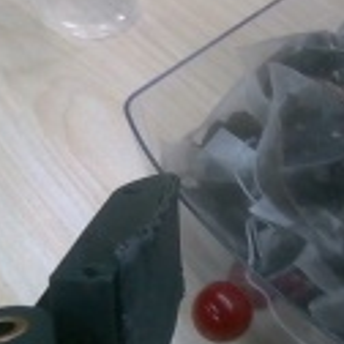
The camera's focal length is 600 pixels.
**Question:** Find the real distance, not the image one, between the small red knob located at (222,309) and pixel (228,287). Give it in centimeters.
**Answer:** Around 0.6 cm.

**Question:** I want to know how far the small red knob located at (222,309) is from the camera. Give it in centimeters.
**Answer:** Around 16.4 cm.

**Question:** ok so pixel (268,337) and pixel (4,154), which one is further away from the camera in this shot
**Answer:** Pixel (4,154).

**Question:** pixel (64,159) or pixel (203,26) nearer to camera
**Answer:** Pixel (64,159).

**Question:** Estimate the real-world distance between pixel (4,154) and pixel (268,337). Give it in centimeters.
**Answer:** Around 12.9 cm.

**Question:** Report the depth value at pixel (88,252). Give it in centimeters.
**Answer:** Around 7.9 cm.

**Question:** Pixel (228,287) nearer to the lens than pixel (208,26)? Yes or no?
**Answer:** Yes.

